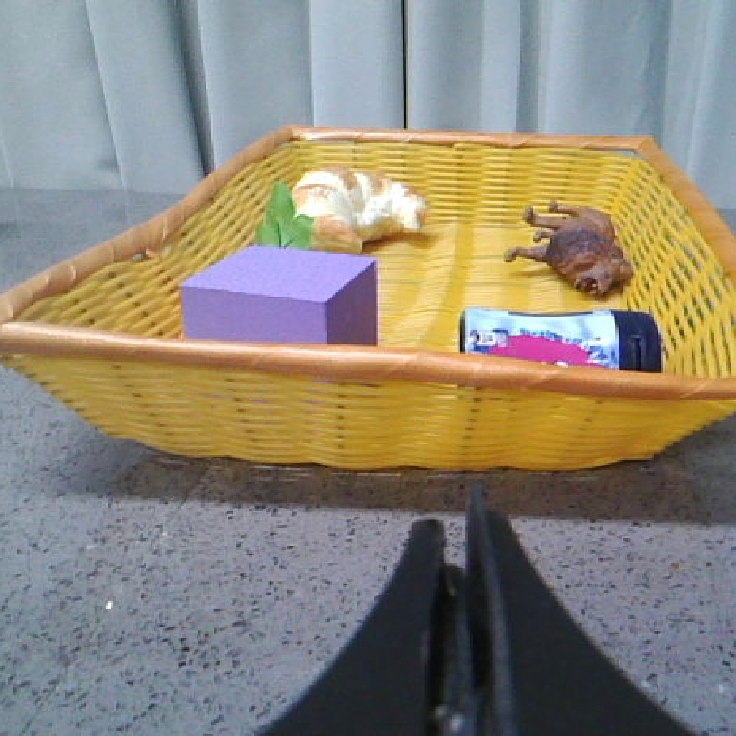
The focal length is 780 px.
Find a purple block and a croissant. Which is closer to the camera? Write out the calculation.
Purple block: at (279, 295), depth ≈ 29.1 cm
Croissant: at (354, 205), depth ≈ 52.4 cm
Depths: 29.1 < 52.4
Answer: purple block
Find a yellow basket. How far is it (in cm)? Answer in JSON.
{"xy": [375, 398], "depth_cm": 26.0}
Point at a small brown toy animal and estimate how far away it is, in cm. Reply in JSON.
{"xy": [575, 245], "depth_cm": 47.3}
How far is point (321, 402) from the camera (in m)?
0.263
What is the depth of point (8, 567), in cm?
25.6
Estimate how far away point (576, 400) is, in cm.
25.7
